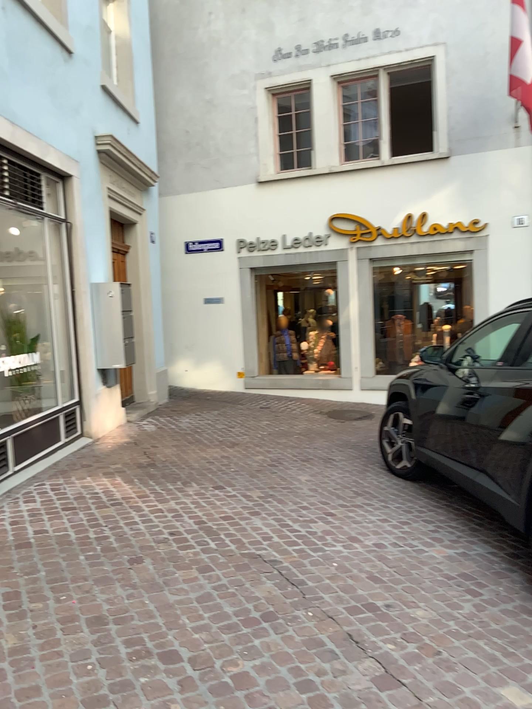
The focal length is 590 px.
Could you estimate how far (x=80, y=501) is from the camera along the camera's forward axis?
4137mm

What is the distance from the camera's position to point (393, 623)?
2.69m

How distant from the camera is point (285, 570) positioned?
125 inches

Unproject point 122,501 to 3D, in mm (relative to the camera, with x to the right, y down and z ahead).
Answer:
(-1029, 1056, 4168)

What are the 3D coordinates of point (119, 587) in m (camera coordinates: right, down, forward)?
(-0.73, 1.15, 2.88)

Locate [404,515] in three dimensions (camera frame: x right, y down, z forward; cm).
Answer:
(99, 117, 424)

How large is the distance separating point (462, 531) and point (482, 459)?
543 millimetres

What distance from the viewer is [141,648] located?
2.38 metres

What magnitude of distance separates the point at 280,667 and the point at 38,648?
972 mm

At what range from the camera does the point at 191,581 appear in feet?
9.78

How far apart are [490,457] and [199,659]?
230cm

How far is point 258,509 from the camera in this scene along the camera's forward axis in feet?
13.7

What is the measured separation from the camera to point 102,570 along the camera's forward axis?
3059 mm

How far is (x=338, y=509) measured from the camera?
168 inches

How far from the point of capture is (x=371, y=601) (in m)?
2.89
